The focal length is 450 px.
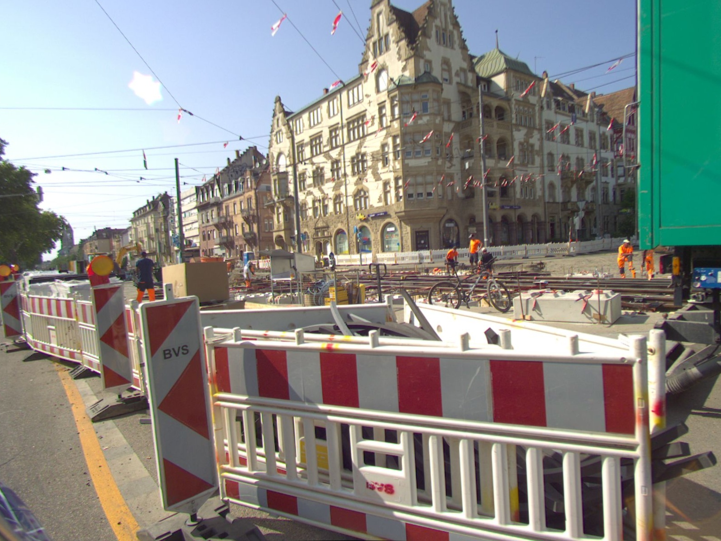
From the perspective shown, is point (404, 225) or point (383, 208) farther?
point (383, 208)

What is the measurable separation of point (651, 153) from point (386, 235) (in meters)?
41.3

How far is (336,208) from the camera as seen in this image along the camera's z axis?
50.8m

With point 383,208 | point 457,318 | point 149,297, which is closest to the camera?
point 149,297

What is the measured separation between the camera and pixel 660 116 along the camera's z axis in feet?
10.2

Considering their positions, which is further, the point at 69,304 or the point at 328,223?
the point at 328,223

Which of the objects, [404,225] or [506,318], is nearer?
[506,318]

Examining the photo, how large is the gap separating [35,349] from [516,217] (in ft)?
141

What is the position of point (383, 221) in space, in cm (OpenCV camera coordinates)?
(226, -467, 4389)

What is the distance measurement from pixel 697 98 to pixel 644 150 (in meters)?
0.40

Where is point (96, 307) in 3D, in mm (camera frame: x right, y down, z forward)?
(-2866, 387, 4842)

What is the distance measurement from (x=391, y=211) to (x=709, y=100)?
132ft

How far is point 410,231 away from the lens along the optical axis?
40969 millimetres

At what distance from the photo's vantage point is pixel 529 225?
152 feet

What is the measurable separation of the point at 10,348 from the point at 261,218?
199 ft

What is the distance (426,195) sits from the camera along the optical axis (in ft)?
131

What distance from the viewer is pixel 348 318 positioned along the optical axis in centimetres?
897

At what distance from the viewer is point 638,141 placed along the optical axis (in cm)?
324

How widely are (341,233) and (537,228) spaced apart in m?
22.6

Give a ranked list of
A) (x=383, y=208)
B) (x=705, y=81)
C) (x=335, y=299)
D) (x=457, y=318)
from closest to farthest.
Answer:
(x=705, y=81)
(x=457, y=318)
(x=335, y=299)
(x=383, y=208)

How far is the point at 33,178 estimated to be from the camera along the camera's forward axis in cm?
4888

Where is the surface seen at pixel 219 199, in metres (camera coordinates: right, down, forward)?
(-25.08, -12.30, 79.63)

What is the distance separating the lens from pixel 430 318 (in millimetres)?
8354
